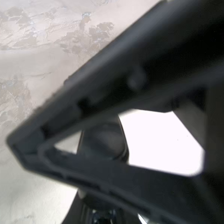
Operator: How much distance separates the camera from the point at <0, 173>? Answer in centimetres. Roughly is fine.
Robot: 16 centimetres
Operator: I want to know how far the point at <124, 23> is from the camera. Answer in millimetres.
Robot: 280 millimetres
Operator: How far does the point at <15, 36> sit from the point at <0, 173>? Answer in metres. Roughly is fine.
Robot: 0.22 metres
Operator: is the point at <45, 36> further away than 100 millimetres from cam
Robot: yes
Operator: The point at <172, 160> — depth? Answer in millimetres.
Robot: 219 millimetres
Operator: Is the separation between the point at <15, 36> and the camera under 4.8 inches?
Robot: no
